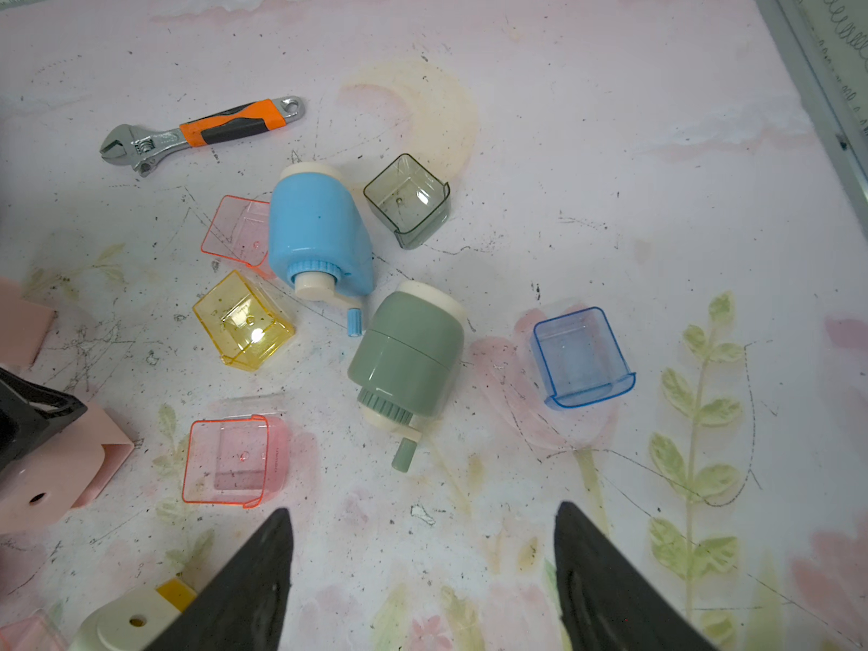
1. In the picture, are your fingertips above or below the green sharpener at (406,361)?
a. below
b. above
a.
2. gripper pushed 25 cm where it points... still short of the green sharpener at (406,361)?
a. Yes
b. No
b.
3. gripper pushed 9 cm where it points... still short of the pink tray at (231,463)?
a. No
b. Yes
b.
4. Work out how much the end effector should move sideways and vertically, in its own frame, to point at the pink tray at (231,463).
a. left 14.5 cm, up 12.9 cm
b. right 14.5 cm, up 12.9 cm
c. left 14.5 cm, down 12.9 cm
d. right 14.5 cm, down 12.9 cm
c.
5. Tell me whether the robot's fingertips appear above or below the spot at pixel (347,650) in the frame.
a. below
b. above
b.
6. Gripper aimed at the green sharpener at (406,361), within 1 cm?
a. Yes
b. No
b.
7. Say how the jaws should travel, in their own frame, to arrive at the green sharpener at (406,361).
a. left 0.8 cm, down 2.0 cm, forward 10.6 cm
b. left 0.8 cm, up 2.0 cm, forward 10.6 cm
a.
